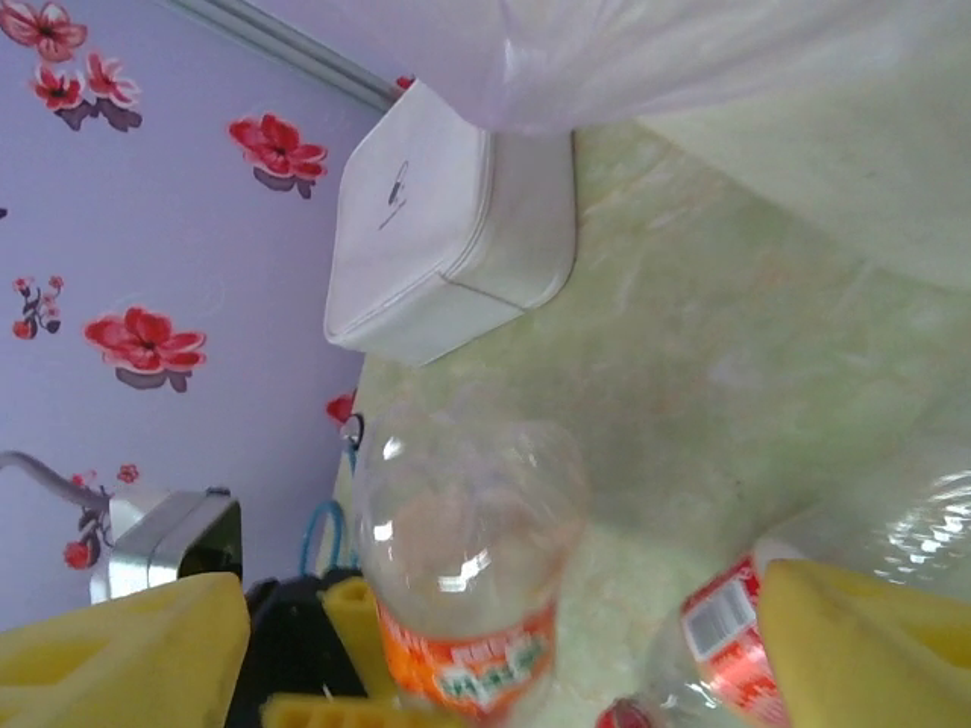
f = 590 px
The gripper is, relative to the white box located at (457, 241) in this image, on the right.
Pushing the white box located at (457, 241) to the bottle located at (471, 492) moves it, in depth from the camera, closer
For the white box located at (457, 241) versus the bottle located at (471, 492) in the camera frame, the vertical direction is up.
